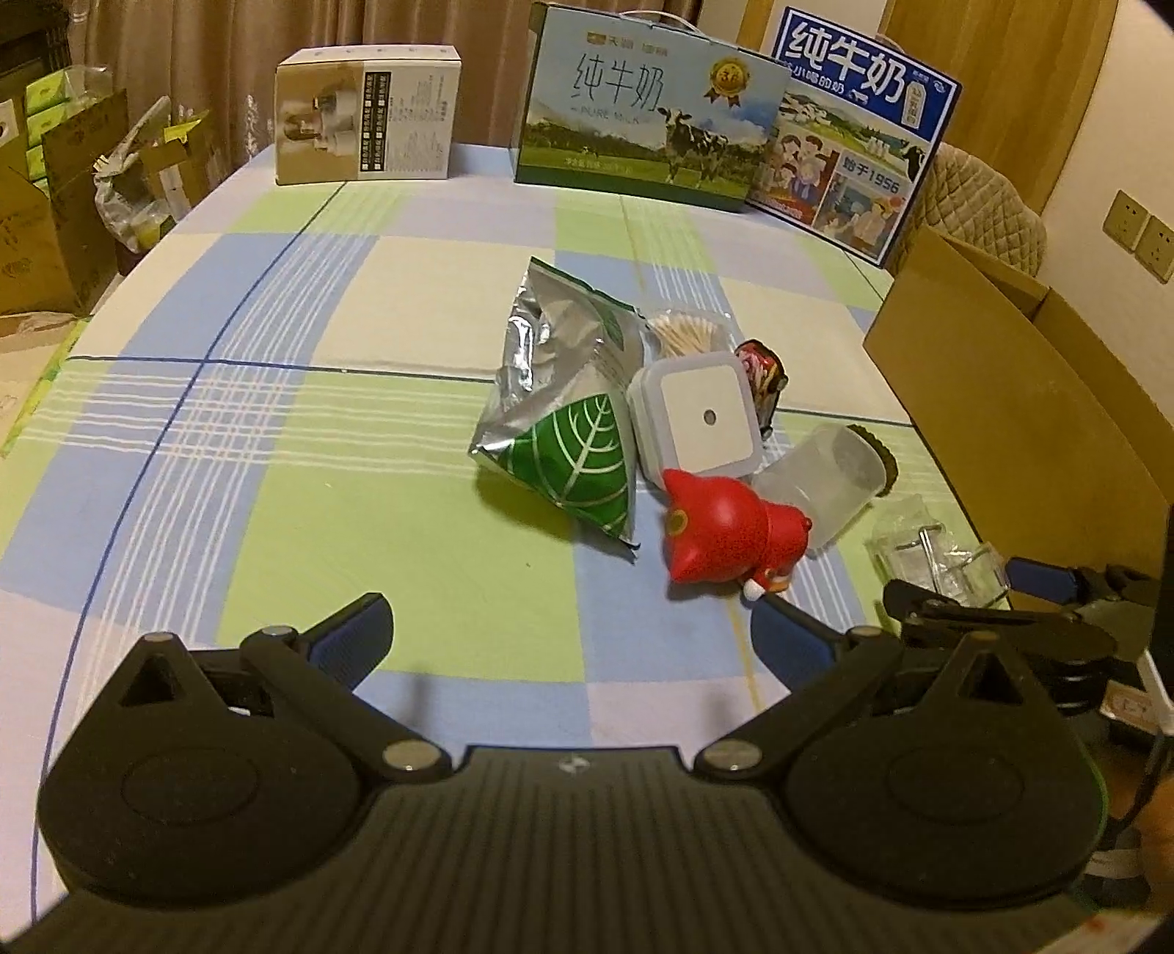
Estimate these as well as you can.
**Does the red figurine have a width larger than 80 mm?**
no

**To end up at the cardboard box @ (352, 111), should the green leaf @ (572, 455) be nudged left or right?**
left

**On the image's horizontal axis, does the red figurine fall left or right of the cardboard box @ (352, 111)?**
right

**Image-space vertical direction needed to move the red figurine onto the cardboard box @ (352, 111): up or down?**
up

**Looking at the green leaf, would the cardboard box @ (352, 111) have to come closer to the camera or go farther from it to end up there?**
closer

**In the camera image, is the green leaf up or down from the cardboard box @ (352, 111)?**
down

